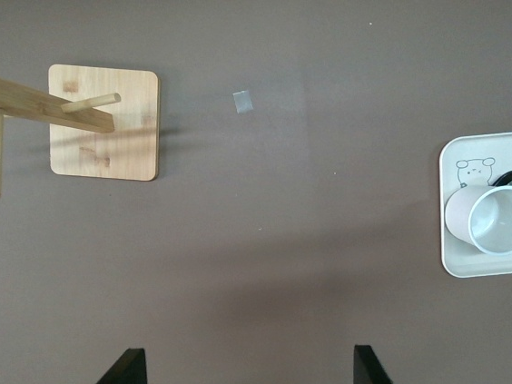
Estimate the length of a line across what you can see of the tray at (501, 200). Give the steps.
Physical span ≈ 22.0 cm
Opposite edges: (500, 134), (503, 273)
Span in the image = sqrt((503 - 500)^2 + (273 - 134)^2) = 139 px
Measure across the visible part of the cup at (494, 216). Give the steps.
Physical span ≈ 10.2 cm
Opposite edges: (484, 186), (507, 254)
Span in the image = sqrt((507 - 484)^2 + (254 - 186)^2) = 72 px
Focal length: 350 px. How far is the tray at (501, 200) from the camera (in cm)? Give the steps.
Distance from the camera = focal length * physical span / span in the image = 350 * 22.0 / 139 = 55.4 cm
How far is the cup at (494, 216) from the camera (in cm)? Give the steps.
Distance from the camera = focal length * physical span / span in the image = 350 * 10.2 / 72 = 49.6 cm
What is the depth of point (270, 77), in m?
0.52
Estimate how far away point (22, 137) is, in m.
0.53
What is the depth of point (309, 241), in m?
0.56
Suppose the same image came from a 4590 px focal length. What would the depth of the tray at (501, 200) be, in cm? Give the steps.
Distance from the camera = focal length * physical span / span in the image = 4590 * 22.0 / 139 = 726.5 cm
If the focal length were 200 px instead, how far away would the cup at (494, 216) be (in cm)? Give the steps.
Distance from the camera = focal length * physical span / span in the image = 200 * 10.2 / 72 = 28.3 cm
